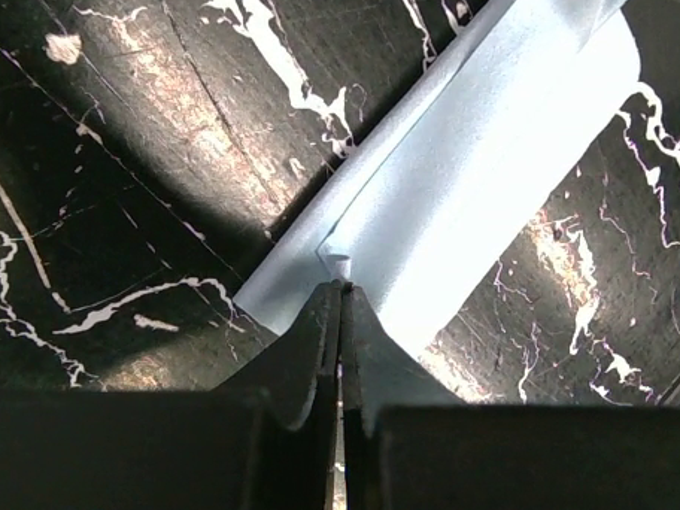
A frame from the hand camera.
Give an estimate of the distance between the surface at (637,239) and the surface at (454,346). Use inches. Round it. 3 inches
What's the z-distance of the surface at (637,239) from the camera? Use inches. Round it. 8 inches
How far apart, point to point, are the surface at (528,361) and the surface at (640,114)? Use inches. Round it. 4 inches
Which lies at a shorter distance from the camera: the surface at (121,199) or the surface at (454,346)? the surface at (121,199)
